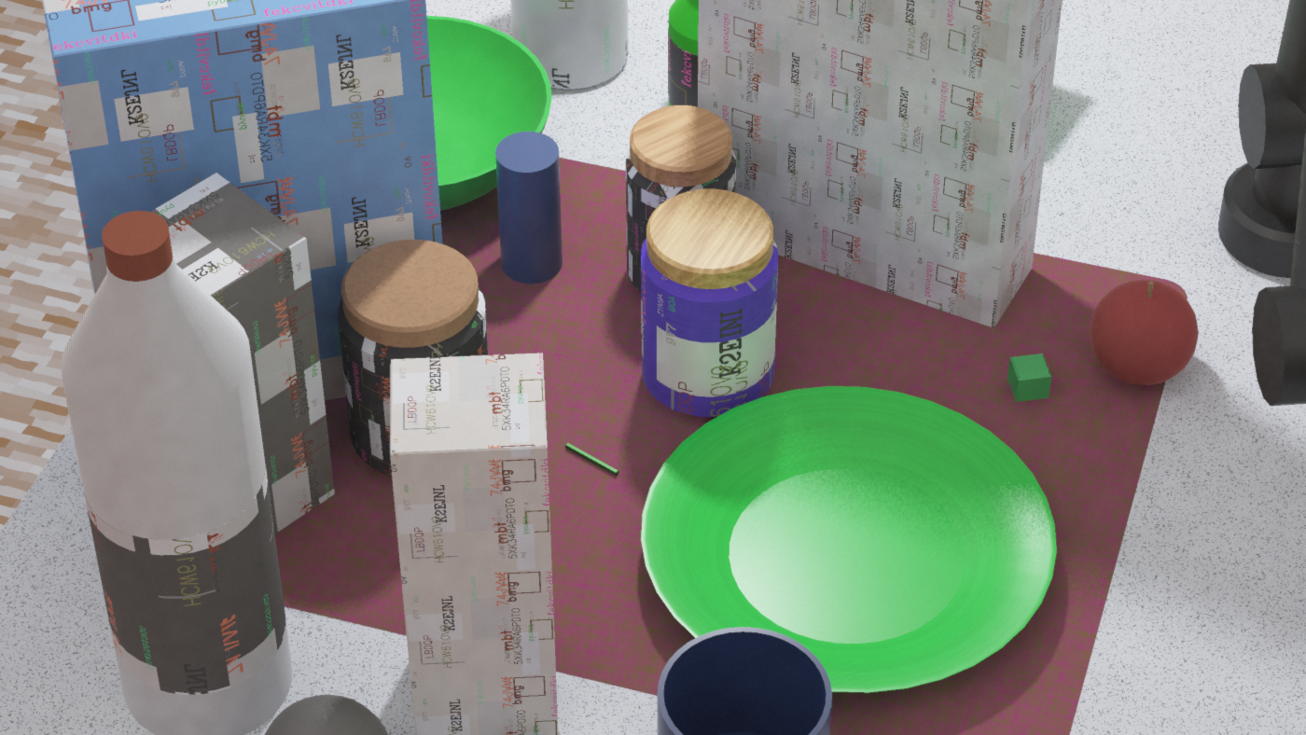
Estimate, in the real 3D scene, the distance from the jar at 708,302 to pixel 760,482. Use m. 0.11 metres
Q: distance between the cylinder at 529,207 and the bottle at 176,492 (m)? 0.40 metres
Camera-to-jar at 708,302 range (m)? 1.66 metres
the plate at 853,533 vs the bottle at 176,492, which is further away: The plate
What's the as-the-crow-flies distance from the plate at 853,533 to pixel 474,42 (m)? 0.44 metres
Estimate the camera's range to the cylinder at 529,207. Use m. 1.76 metres
